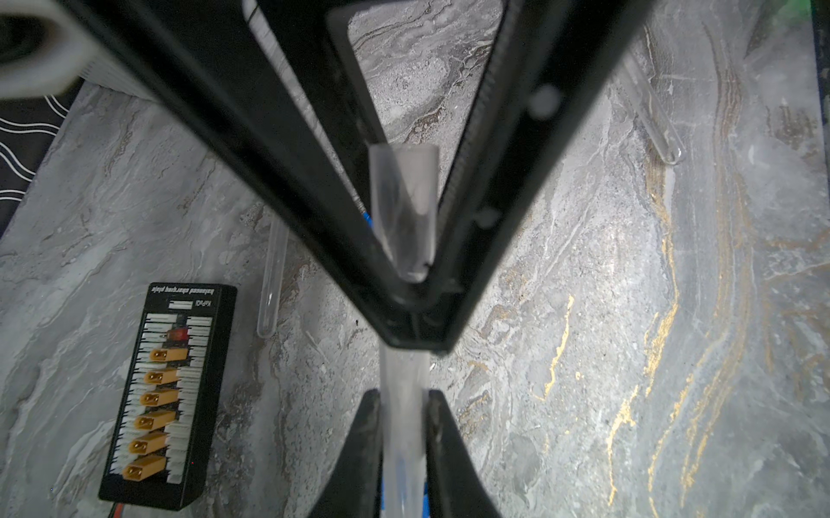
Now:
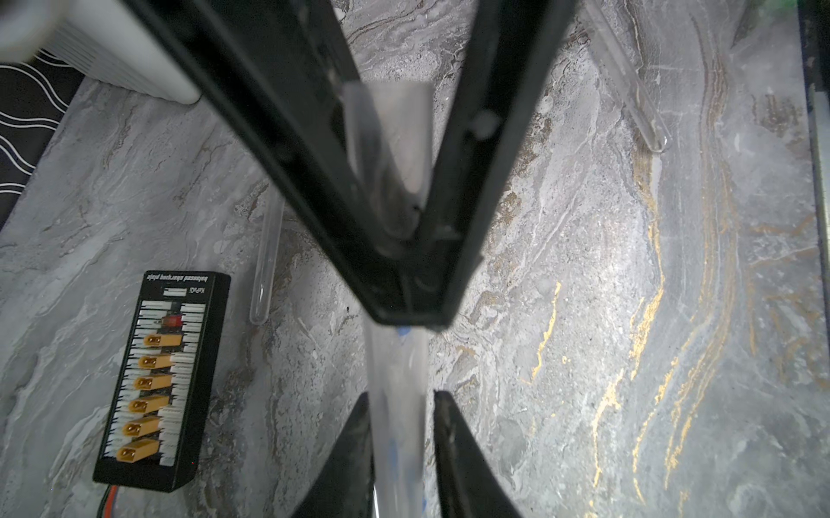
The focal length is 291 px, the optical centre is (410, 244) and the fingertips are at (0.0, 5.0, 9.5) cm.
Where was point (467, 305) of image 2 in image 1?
[478, 319]
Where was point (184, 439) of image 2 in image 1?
[191, 456]
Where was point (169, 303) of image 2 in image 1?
[175, 316]
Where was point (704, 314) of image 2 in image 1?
[719, 330]
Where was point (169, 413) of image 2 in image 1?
[176, 430]
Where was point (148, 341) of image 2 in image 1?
[153, 355]
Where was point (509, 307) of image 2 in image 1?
[521, 321]
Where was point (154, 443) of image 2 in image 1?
[161, 460]
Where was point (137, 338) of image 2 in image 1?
[142, 352]
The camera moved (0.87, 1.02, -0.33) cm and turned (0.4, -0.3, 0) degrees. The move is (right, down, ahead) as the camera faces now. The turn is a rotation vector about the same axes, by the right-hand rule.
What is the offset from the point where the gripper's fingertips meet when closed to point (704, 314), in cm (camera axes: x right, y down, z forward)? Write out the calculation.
Match in image 1: (719, 330)
Lens distortion: small
With the camera's turn undone = (719, 330) rotated by (-0.4, 0.3, 0) degrees = (723, 333)
Disparity in x = 723 − 704 = 19 px
Pixels from centre = 723 − 410 = 313 px
Depth = (focal length × move right − pixels from centre × move ahead) / disparity = (291 × 0.87 − 313 × (-0.33)) / 19 = (253.17 − (-103.29)) / 19 = 356.46 / 19 = 18.8 cm
Right of the camera ≈ 19.1 cm
Down from the camera ≈ 4.2 cm
From the fingertips = (right, down, depth) − fingertips = (19.1, 4.2, 18.8) − (0.0, 5.0, 9.5) = (19.1, -0.8, 9.3) cm
Between the fingers? no
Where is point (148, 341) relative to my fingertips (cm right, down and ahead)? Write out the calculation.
Match in image 1: (153, 355)
Lens distortion: small
With the camera's turn undone = (153, 355) rotated by (-0.4, 0.3, 0) degrees = (155, 357)
Disparity in y = 357 − 341 = 16 px
Pixels from centre = 357 − 244 = 113 px
Depth = (focal length × move down − pixels from centre × move ahead) / disparity = (291 × 1.02 − 113 × (-0.33)) / 16 = (296.82 − (-37.29)) / 16 = 334.11 / 16 = 20.9 cm
Right of the camera ≈ -18.8 cm
Down from the camera ≈ 6.5 cm
From the fingertips = (right, down, depth) − fingertips = (-18.8, 6.5, 20.9) − (0.0, 5.0, 9.5) = (-18.8, 1.5, 11.4) cm
Between the fingers? no
